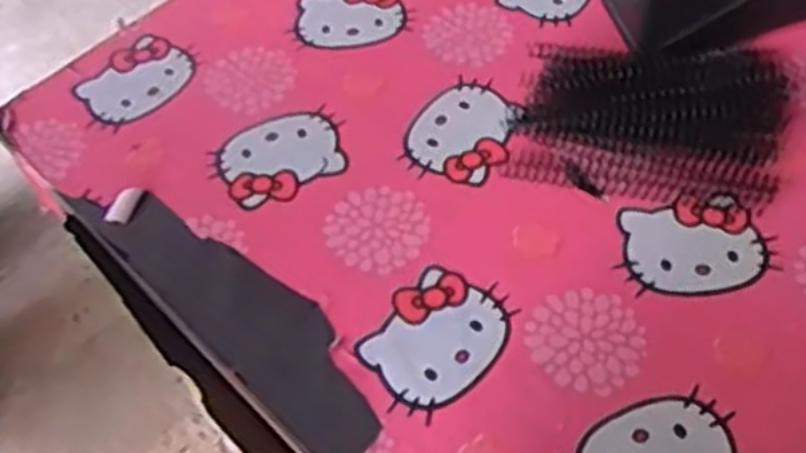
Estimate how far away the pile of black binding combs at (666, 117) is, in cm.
62.6
